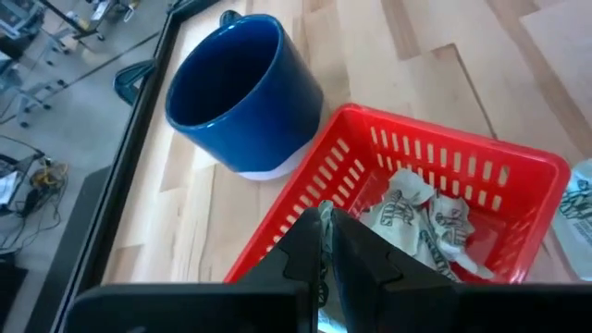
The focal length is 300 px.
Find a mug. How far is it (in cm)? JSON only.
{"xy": [243, 106], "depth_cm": 18.1}
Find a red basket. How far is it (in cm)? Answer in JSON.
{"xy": [509, 177], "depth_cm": 13.5}
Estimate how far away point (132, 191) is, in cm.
33.6
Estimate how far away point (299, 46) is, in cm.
32.2
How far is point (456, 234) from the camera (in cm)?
15.0
